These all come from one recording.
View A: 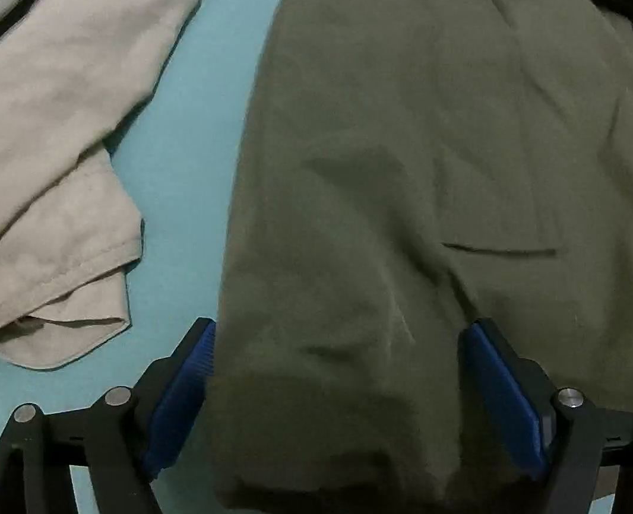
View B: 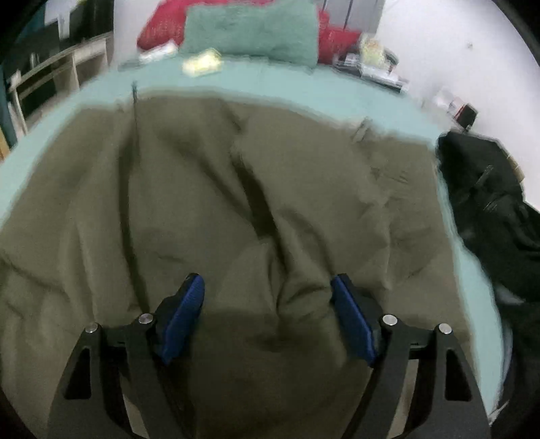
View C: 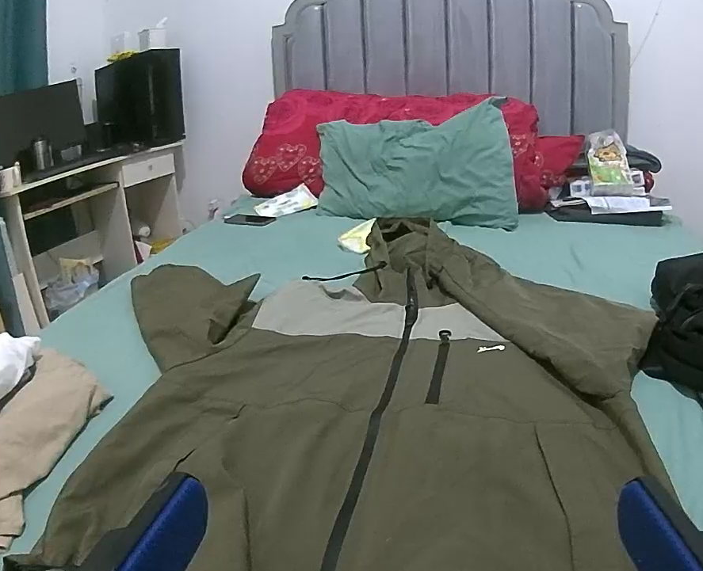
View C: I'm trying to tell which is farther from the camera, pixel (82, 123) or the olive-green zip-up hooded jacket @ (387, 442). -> pixel (82, 123)
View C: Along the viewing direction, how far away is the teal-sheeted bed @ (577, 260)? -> 0.977 metres
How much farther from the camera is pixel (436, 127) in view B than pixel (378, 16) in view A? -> 0.369 metres
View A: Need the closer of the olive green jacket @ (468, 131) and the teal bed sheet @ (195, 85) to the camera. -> the olive green jacket
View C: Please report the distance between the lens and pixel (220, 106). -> 2.078 metres
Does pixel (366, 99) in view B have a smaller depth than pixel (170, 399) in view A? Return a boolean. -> false
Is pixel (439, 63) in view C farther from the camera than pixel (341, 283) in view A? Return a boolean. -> true
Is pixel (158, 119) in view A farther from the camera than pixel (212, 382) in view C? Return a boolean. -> false
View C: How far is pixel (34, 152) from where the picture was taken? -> 1.610 metres
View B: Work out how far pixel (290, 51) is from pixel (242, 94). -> 0.415 metres
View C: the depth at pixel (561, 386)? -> 0.540 metres
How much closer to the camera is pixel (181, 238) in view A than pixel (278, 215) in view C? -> 1.385 metres
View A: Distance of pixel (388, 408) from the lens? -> 0.098 metres
